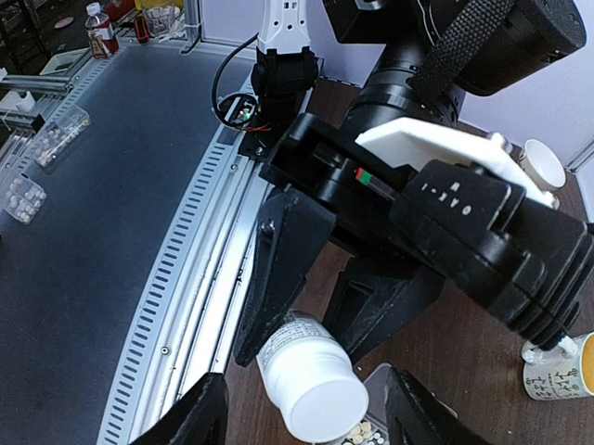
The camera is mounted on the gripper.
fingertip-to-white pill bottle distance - 0.8 cm
